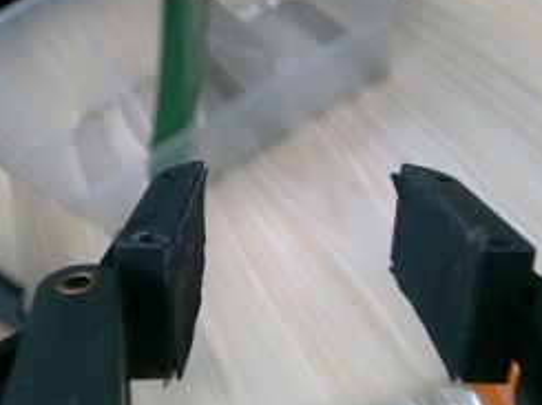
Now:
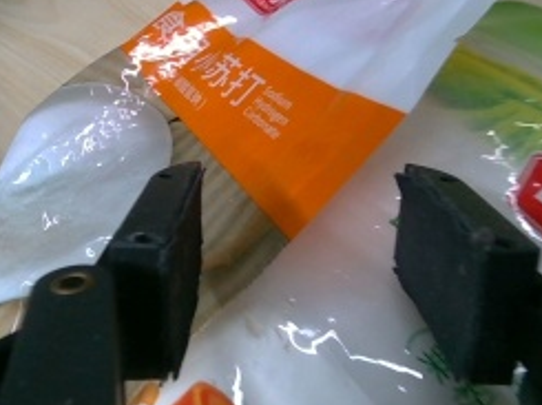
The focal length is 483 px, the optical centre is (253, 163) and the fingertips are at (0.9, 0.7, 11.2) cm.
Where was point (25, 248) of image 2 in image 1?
out of view
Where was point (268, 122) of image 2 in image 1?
out of view
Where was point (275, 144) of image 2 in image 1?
out of view
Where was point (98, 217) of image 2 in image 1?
out of view
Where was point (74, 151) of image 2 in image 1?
out of view
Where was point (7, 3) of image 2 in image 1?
[281, 171]
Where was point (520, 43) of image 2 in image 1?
out of view
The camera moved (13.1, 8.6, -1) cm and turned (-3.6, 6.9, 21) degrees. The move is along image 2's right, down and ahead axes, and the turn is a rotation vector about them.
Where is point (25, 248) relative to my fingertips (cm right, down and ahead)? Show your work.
Same point in image 1: out of view, so can't triangulate
Depth by eye ≈ 14.6 cm
Right of the camera = (x - centre x) × depth / focal length = (25 - 253) × 14.6 / 483 = -6.9 cm
Down from the camera = (y - centre y) × depth / focal length = (248 - 163) × 14.6 / 483 = 2.6 cm
Offset = (right, down, depth) - fingertips = (-6.9, 2.6, 14.6) - (0.9, 0.7, 11.2) = (-7.8, 1.9, 3.4) cm
Would closing now pinch that exact spot? no
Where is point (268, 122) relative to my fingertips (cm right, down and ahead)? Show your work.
Same point in image 1: out of view, so can't triangulate
Depth by eye ≈ 13.7 cm
Right of the camera = (x - centre x) × depth / focal length = (268 - 253) × 13.7 / 483 = 0.4 cm
Down from the camera = (y - centre y) × depth / focal length = (122 - 163) × 13.7 / 483 = -1.2 cm
Offset = (right, down, depth) - fingertips = (0.4, -1.2, 13.7) - (0.9, 0.7, 11.2) = (-0.5, -1.9, 2.5) cm
Would closing now pinch that exact spot? no
